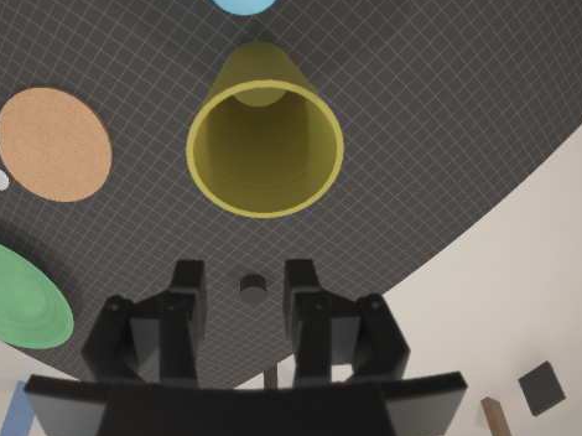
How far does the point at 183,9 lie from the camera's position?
0.230 meters

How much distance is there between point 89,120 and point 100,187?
0.063m

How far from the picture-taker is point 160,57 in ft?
0.815

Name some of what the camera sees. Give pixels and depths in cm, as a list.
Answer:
- coaster (53, 144): 27.4 cm
- cap (253, 289): 37.3 cm
- cup (264, 136): 24.7 cm

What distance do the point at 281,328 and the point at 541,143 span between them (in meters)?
0.329

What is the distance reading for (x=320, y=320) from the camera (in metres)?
0.095

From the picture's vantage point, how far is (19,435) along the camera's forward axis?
1650mm

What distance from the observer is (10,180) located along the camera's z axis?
0.293 metres

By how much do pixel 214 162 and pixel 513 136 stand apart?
0.863ft

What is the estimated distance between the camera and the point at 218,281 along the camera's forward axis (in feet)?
1.268

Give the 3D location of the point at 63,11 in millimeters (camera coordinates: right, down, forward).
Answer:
(-151, -139, 217)

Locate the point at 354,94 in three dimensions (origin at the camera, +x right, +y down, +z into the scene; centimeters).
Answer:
(4.7, -8.8, 28.1)

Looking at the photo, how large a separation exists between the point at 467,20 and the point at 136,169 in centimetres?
27.6

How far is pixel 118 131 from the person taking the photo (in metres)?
0.279

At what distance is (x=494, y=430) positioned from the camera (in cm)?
220.7
